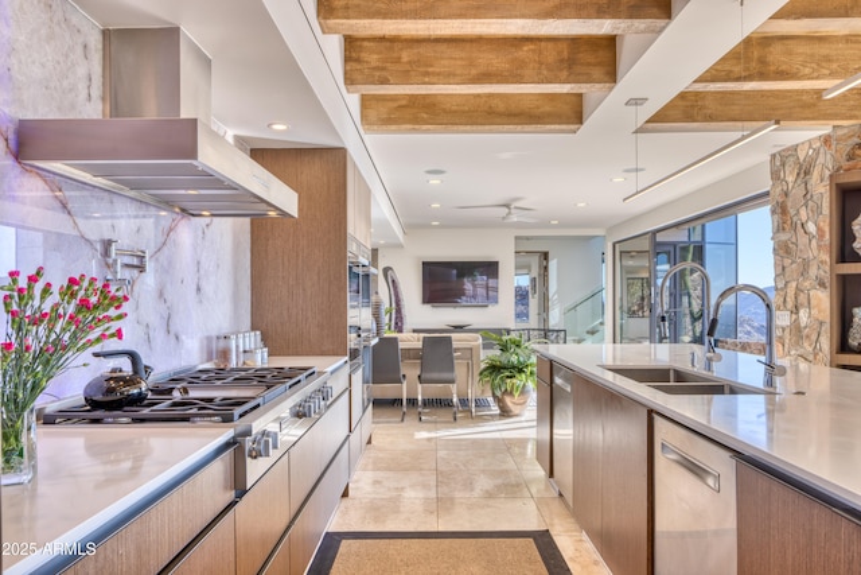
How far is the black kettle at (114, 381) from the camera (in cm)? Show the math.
Endpoints: (83, 390), (149, 389)
Actual span ≈ 19.1 cm
Span in the image = √((149 − 83)² + (390 − 389)²) = 66 px
Focal length ≈ 530 px
Distance = focal length × actual span ÷ span in the image = 530 × 19.1 ÷ 66 = 153.4 cm
